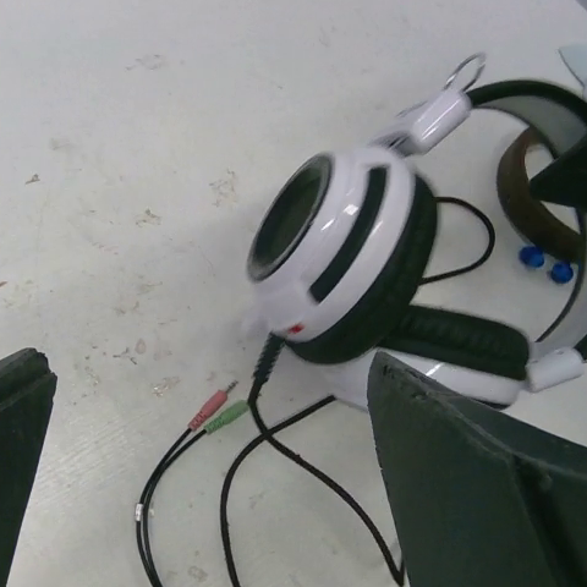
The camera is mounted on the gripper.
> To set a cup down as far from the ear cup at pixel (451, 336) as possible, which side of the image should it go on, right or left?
left
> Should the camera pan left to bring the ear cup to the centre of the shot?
no
